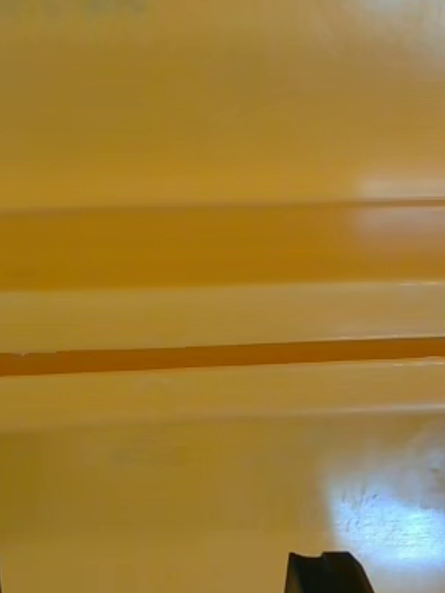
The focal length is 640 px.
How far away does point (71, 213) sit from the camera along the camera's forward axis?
0.20 metres

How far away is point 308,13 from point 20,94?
90 millimetres

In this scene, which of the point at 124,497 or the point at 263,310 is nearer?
the point at 263,310

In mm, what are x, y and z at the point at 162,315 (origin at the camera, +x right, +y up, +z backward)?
(-14, -4, -146)

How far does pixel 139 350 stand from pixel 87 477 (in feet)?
0.34

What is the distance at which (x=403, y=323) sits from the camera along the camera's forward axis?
0.513 feet

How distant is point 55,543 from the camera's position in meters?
0.24

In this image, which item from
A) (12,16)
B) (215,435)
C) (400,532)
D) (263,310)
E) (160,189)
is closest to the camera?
(263,310)

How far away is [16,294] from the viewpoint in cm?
14.0

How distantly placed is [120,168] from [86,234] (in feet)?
0.09

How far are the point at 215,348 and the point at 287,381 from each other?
0.02 meters

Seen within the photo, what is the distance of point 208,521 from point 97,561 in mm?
46

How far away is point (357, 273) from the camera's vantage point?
0.516 feet

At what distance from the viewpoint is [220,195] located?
20.4 centimetres

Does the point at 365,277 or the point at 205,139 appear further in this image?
the point at 205,139

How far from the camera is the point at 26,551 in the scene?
239 millimetres

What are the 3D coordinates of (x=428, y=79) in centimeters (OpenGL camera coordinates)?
(6.3, 6.7, -20.1)

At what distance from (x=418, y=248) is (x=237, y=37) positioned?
0.08m

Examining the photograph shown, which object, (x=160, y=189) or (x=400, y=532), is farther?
(x=400, y=532)

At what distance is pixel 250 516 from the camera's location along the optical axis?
9.71 inches

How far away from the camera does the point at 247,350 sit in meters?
0.15

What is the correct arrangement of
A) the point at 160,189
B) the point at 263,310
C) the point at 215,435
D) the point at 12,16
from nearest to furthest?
1. the point at 263,310
2. the point at 12,16
3. the point at 160,189
4. the point at 215,435

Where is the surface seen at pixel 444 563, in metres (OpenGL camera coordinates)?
(0.086, -0.105, -0.267)
